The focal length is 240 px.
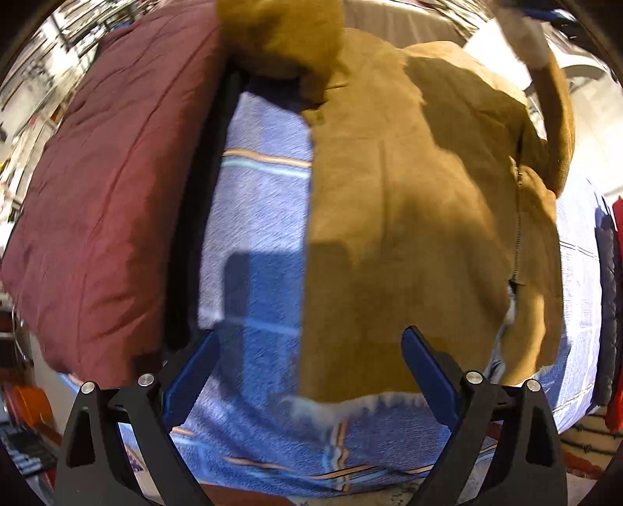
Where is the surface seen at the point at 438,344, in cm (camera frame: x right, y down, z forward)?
(11.0, 7.3, 17.7)

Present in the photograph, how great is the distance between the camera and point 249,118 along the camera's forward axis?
23.7 centimetres

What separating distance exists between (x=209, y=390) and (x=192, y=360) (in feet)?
0.405

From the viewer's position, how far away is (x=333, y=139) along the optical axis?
0.207m

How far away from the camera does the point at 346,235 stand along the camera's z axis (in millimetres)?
190

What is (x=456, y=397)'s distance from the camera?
5.9 centimetres

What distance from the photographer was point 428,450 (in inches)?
6.39

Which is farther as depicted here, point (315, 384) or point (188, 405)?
point (315, 384)

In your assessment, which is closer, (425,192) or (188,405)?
(188,405)

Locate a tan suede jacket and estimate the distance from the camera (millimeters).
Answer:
[408, 217], 196 millimeters

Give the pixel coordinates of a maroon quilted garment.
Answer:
(101,201)

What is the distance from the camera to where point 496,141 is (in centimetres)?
22.9

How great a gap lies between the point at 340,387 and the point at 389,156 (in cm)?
21.0

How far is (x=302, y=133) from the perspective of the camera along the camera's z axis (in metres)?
0.235

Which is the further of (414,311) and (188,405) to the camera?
(414,311)

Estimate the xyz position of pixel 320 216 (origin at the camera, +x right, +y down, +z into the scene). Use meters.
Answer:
(0.007, -0.036, 0.194)

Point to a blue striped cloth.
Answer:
(257, 217)

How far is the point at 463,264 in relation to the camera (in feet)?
0.630

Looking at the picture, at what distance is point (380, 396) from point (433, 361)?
0.113 metres

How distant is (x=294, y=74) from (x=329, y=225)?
160 millimetres
